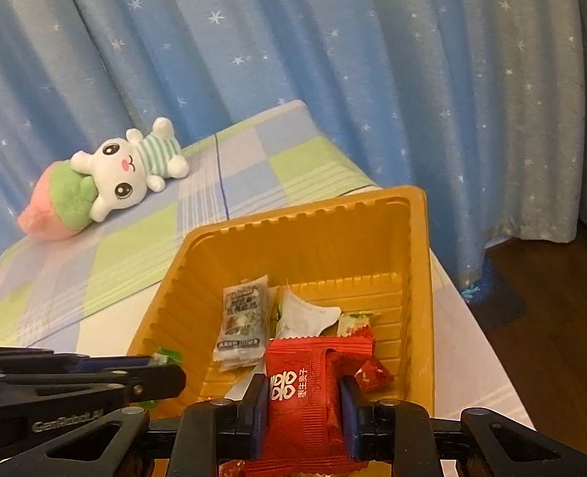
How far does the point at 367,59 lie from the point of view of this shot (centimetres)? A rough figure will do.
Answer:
About 85 cm
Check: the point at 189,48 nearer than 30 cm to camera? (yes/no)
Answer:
No
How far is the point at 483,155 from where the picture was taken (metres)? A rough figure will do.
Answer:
About 1.07 m
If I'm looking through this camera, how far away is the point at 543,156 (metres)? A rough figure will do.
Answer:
About 1.04 m
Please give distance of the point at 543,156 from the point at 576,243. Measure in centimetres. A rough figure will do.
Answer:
About 36 cm
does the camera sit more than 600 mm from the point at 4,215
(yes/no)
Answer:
Yes
